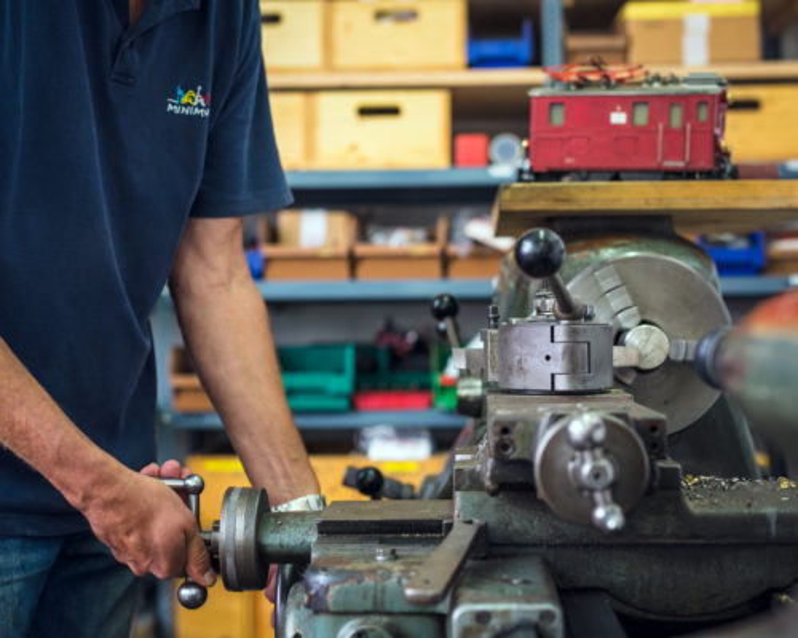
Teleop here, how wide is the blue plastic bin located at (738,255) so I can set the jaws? To fit around the blue plastic bin located at (738,255), the fingers should spread 0.12m.
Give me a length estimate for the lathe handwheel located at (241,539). At its longest, the lathe handwheel located at (241,539) measures roughly 0.11m.
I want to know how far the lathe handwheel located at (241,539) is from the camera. From where the picture was taken, the lathe handwheel located at (241,539) is about 1.24m away.
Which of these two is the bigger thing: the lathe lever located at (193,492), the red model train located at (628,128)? Out of the lathe lever located at (193,492) and the red model train located at (628,128), the one that is bigger in person is the red model train.
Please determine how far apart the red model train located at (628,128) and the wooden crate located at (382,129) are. Measured in 3D, the distance from the red model train located at (628,128) to the wooden crate located at (382,129) is 1.31m.
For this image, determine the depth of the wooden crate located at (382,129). The wooden crate located at (382,129) sits 2.75m from the camera.
